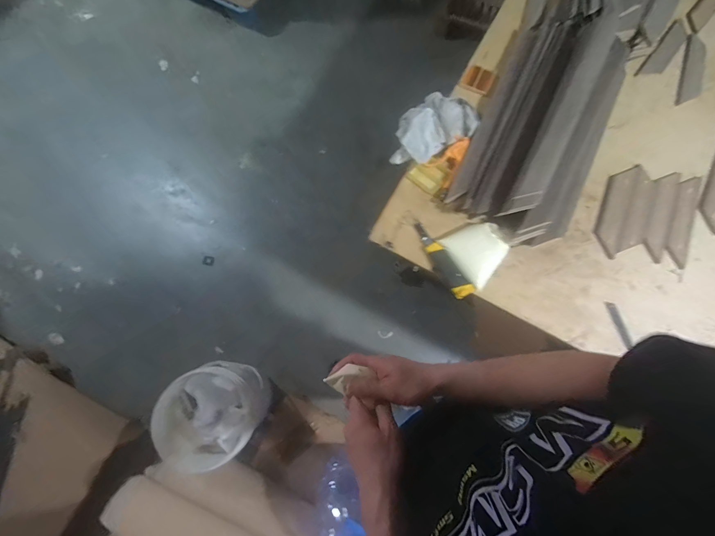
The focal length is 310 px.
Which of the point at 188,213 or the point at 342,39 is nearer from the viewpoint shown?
the point at 188,213

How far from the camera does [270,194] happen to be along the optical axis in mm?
1654

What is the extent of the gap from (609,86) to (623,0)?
9.78 inches

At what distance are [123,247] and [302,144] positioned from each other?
104.3 centimetres

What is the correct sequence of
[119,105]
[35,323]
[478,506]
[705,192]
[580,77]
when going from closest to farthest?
1. [478,506]
2. [580,77]
3. [705,192]
4. [35,323]
5. [119,105]

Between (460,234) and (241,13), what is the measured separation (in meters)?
2.051

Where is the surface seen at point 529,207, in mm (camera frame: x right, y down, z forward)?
(321, -113, 571)

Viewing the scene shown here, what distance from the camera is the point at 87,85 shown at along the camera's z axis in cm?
166.8

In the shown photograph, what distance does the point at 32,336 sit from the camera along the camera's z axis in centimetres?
135.8

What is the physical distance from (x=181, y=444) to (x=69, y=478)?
26.29 inches

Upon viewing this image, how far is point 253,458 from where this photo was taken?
114.1 centimetres

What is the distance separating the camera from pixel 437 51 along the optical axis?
1.821 meters

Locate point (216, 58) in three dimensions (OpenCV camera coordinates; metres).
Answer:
(-0.834, -1.236, 1.800)

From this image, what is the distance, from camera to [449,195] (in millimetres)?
652

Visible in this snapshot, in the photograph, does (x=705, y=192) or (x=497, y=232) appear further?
(x=705, y=192)

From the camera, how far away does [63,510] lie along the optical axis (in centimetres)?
118.9

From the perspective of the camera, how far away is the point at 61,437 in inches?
48.67

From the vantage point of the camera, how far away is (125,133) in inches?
66.16

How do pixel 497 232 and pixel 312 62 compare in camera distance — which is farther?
pixel 312 62

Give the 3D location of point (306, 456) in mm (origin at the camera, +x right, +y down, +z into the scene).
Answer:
(-201, 745, 1207)

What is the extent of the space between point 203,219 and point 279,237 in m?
0.432

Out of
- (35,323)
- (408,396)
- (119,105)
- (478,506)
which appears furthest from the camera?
(119,105)

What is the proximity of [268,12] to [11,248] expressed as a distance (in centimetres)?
182.1
